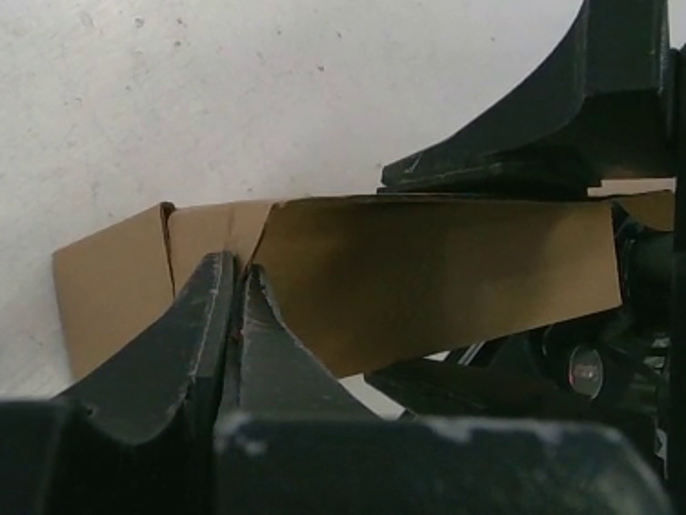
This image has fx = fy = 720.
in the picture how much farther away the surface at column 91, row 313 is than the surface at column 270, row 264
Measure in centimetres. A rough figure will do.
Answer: 6
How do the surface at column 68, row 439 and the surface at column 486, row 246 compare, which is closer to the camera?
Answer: surface at column 68, row 439
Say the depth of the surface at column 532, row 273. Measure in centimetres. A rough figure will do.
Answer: 22
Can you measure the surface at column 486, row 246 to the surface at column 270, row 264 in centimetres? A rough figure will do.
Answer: 7
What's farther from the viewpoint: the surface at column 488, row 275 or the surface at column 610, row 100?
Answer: surface at column 488, row 275
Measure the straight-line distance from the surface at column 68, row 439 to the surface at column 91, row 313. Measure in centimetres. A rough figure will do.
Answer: 20
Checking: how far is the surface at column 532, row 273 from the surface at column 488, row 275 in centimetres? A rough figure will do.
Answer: 2
